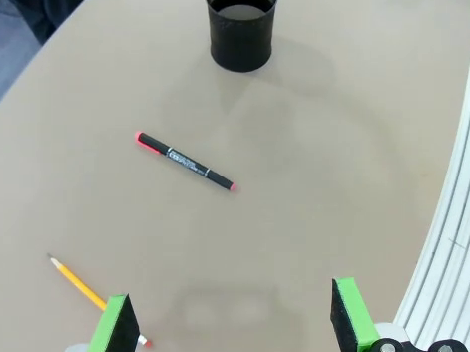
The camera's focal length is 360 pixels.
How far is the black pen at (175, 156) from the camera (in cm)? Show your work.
Real size ≈ 13.6 cm
Edge pixels: (135, 135), (235, 187)
Size in the image = √((235 − 135)² + (187 − 135)²) = 113 px
Depth = focal length × real size ÷ size in the image = 360 × 13.6 ÷ 113 = 43.3 cm
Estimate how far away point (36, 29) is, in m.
1.089
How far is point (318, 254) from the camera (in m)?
0.386
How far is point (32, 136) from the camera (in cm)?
43.8
